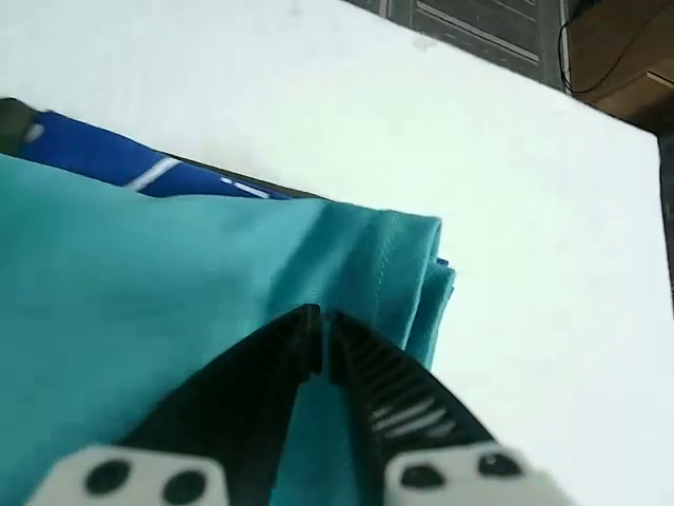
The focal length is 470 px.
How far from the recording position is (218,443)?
84mm

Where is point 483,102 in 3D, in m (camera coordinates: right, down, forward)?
(0.085, -0.095, 0.302)

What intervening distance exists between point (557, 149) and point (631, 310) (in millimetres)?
117

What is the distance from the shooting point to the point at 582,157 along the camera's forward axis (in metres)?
0.33

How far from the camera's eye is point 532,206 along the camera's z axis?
0.30 meters

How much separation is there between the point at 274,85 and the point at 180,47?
46 millimetres

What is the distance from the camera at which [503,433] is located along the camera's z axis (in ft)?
0.81

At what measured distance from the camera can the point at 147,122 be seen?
0.21 metres

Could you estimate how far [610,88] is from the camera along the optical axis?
1.33 m

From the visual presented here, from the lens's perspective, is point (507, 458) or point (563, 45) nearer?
point (507, 458)

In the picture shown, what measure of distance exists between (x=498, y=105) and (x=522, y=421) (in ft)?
0.63

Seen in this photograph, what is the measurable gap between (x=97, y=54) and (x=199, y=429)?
187mm

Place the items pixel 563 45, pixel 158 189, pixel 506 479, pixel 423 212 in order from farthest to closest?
pixel 563 45 → pixel 423 212 → pixel 158 189 → pixel 506 479

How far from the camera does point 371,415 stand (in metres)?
0.09

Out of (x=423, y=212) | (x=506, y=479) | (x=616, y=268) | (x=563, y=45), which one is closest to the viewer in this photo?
(x=506, y=479)

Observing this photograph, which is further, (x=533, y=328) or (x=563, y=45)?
(x=563, y=45)

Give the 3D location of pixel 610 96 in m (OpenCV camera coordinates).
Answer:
(0.734, -0.441, 1.341)

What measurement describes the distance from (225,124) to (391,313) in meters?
0.12

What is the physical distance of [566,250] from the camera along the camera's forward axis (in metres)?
0.30

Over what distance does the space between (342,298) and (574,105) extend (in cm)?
26.4

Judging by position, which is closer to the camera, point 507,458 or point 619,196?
point 507,458

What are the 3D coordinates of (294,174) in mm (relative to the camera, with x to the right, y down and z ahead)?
(-27, -39, 233)

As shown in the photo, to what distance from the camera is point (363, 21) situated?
0.28 m
